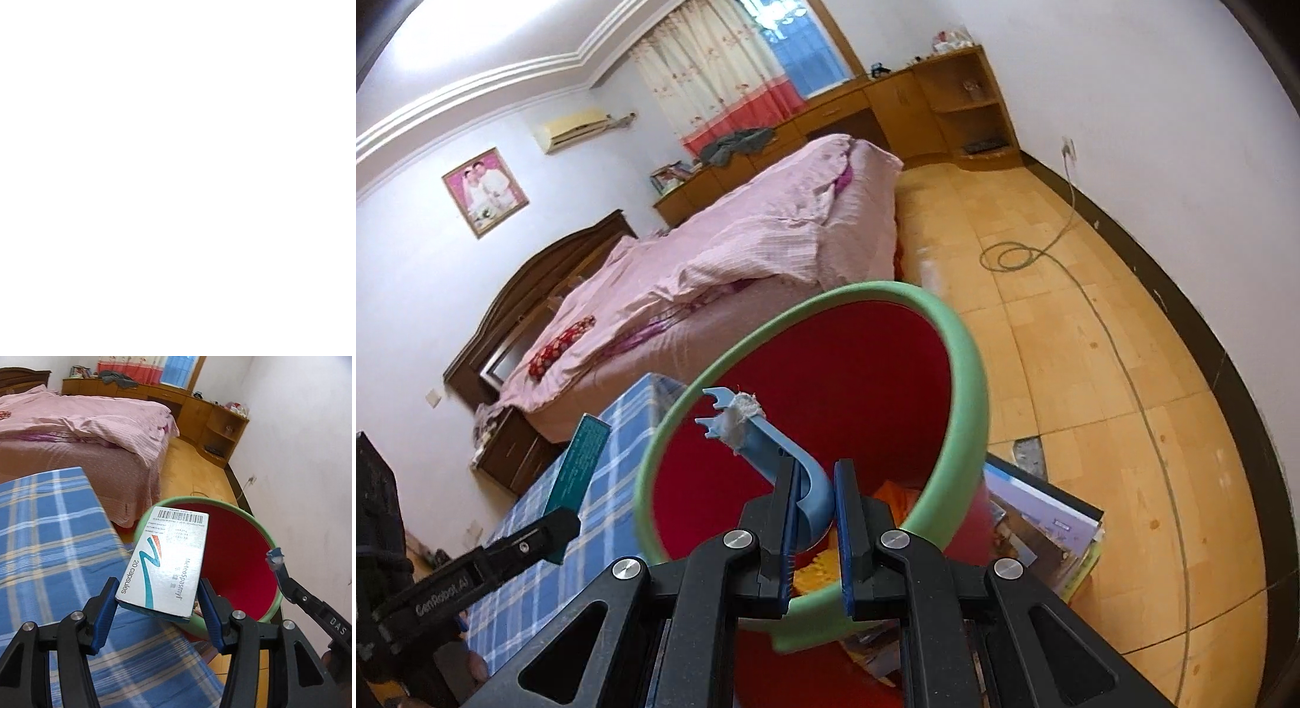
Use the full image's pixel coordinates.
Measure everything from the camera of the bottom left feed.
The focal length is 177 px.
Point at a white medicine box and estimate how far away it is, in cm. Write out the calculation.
Pixel: (168, 564)
Edge pixels: (132, 555), (201, 570)
Size in pixels = sqrt((201 - 132)^2 + (570 - 555)^2) = 71 px
Real size: about 4.8 cm
Depth = focal length * real size / size in pixels = 177 * 4.8 / 71 = 12.0 cm
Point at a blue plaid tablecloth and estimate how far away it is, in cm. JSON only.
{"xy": [19, 561], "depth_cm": 16.4}
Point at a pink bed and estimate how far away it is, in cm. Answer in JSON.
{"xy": [70, 431], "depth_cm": 61.2}
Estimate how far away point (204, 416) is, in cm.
219.6
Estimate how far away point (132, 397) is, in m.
2.218
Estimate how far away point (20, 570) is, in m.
0.158
